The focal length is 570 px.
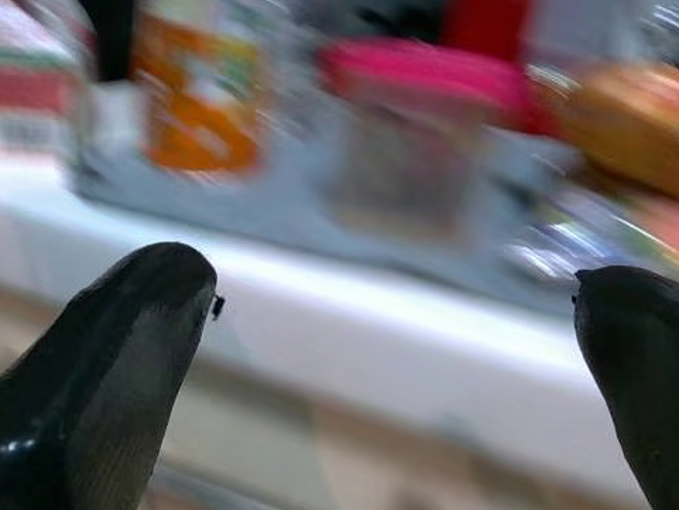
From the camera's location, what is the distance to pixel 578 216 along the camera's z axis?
0.20 meters

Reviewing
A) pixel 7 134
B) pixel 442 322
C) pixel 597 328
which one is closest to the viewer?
pixel 597 328

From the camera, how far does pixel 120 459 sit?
2.78 inches

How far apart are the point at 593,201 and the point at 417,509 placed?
0.13 m

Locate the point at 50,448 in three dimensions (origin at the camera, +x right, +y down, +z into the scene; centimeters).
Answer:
(-2.8, 1.9, 5.7)

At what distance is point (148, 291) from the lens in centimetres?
7.9

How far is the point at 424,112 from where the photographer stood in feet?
0.64

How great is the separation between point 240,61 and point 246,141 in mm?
36

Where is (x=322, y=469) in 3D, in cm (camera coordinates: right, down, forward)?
(-0.6, 8.2, 22.2)

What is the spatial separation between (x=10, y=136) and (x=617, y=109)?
0.826ft

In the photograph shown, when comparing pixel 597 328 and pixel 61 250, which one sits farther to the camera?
pixel 61 250

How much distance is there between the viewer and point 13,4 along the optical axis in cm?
24.5

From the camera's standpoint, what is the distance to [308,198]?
0.780 ft

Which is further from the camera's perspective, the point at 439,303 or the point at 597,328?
the point at 439,303

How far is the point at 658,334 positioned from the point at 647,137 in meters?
0.14

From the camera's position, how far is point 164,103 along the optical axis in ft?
0.78

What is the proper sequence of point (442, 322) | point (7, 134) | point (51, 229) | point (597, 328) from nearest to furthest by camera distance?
point (597, 328) < point (442, 322) < point (51, 229) < point (7, 134)

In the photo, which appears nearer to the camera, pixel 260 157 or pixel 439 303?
pixel 439 303

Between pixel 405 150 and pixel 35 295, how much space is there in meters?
0.15

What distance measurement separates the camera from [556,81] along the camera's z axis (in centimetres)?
20.9

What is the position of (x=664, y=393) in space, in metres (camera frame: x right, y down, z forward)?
(0.044, 0.019, 0.077)

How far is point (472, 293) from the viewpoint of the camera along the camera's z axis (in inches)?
7.35

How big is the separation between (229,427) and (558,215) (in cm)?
14.9
